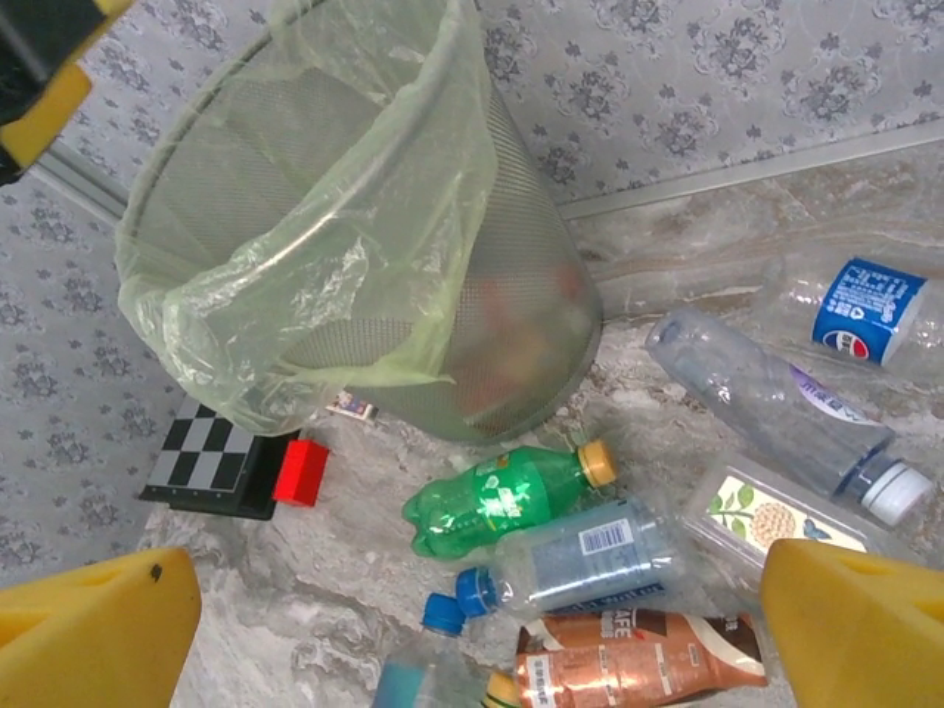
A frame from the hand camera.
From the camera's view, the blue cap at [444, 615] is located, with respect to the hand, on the left.
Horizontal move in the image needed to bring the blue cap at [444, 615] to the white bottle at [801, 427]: right.
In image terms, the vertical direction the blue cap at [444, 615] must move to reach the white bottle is up.
